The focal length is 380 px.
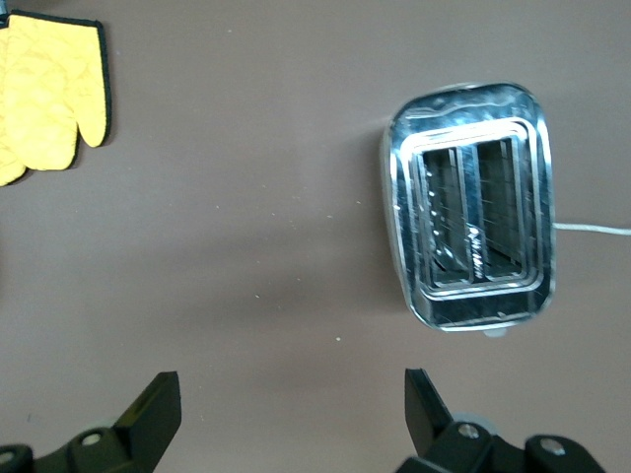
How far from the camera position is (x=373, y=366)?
0.603 m

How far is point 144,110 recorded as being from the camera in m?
0.582

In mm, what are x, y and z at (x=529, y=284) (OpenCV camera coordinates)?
(217, 47, 388)

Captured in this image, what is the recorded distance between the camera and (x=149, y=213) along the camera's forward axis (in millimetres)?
606

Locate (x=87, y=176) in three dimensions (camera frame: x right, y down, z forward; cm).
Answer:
(-37.2, -9.9, 61.0)

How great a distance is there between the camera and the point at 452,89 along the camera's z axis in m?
0.366

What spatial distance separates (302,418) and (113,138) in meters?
0.545

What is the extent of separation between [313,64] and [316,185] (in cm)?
17.2

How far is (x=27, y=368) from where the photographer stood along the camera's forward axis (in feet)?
2.234

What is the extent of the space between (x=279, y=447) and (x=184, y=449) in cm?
17.2

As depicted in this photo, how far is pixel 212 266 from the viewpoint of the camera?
1.994 feet

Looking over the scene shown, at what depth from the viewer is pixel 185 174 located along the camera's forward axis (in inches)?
23.20

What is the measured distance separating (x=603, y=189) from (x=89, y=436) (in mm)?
633

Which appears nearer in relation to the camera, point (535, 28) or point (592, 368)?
point (535, 28)

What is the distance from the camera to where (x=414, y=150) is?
37.5cm

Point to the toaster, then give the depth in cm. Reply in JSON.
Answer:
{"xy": [472, 207], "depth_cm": 38.5}

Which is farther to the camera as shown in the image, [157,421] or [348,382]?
[348,382]

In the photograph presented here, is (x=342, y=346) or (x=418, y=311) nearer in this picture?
(x=418, y=311)
